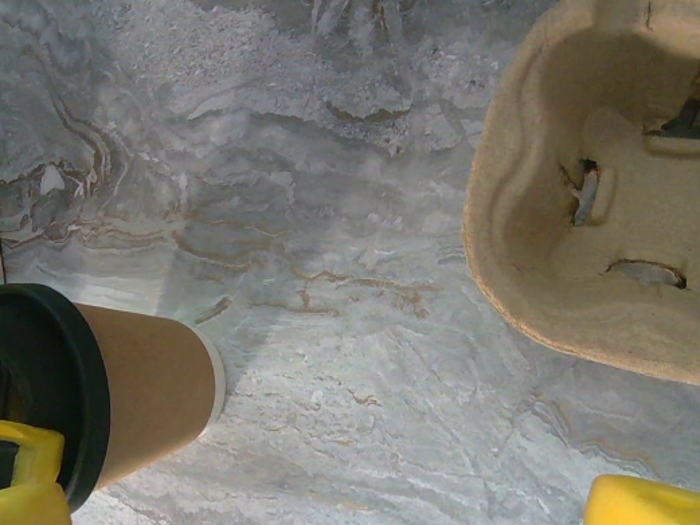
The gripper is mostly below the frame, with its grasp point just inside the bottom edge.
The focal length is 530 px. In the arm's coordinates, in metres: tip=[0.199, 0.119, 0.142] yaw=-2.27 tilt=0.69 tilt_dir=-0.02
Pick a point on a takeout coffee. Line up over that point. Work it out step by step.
Takeout coffee: at (152, 386)
Going straight down, the gripper lands at: (476, 415)
Error right in the image ≈ -0.107 m
Error up in the image ≈ 0.014 m
Image right, in the arm's axes = (cos(yaw), sin(yaw)) = (cos(-2.27), sin(-2.27)) = (-0.644, -0.765)
Image up, in the arm's axes = (-sin(yaw), cos(yaw)) = (0.765, -0.644)
Move = error right × image right + error up × image up = -0.107 × (-0.644, -0.765) + 0.014 × (0.765, -0.644) = (0.080, 0.073) m
Goal = tip + move = (0.199, 0.119) + (0.080, 0.073) = (0.279, 0.192) m
Distance to move = √(0.080² + 0.073²) = 0.108 m
Lined up before moving (within 0.02 m)? 0.108 ≥ 0.02, so no
